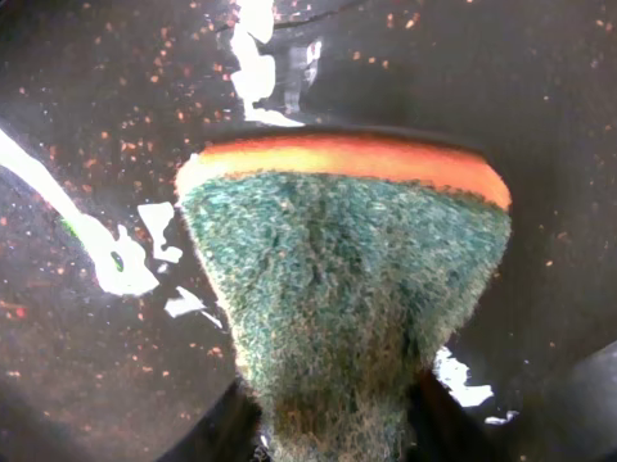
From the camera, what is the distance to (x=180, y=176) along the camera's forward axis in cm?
9.3

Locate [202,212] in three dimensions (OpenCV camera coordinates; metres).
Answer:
(-0.019, -0.003, 0.077)

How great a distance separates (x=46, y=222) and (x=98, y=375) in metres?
0.04

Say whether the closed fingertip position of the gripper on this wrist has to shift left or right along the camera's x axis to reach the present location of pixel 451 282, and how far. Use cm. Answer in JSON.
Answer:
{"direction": "right", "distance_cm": 2.0}

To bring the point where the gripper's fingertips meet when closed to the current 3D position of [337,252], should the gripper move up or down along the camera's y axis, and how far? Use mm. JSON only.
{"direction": "up", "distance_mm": 30}

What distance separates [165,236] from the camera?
9.8 cm

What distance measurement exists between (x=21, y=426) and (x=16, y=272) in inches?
1.77

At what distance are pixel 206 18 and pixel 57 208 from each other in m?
0.05

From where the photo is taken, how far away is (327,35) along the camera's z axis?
83mm

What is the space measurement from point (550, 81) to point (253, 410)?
8.8 centimetres

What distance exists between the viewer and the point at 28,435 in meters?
0.12

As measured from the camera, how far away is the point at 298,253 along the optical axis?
0.242 feet

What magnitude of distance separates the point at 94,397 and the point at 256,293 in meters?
0.07

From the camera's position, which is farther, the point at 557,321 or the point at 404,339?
the point at 557,321

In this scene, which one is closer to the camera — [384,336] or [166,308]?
[384,336]

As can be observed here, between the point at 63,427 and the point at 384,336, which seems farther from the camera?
the point at 63,427

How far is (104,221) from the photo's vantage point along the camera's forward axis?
0.320ft

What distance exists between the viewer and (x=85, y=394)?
0.366ft

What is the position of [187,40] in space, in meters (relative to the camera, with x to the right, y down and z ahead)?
(-0.024, -0.038, 0.086)

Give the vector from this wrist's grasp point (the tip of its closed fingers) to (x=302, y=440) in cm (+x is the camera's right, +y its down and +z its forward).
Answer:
(-0.7, 0.5, -1.8)

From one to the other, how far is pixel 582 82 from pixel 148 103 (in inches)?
3.56

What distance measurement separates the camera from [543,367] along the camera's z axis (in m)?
0.10

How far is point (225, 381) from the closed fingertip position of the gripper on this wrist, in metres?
0.03

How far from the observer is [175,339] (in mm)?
105

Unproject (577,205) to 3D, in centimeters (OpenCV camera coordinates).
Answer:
(6.0, -0.6, 8.9)
